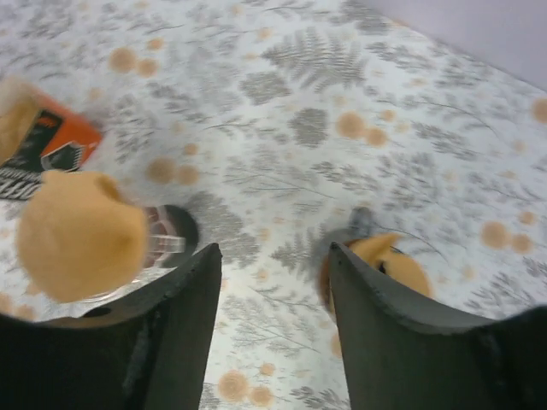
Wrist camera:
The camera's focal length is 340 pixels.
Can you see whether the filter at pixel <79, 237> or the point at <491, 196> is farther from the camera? point at <491, 196>
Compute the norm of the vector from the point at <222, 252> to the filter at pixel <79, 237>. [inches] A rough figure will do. 9
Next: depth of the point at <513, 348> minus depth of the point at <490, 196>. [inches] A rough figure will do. -18
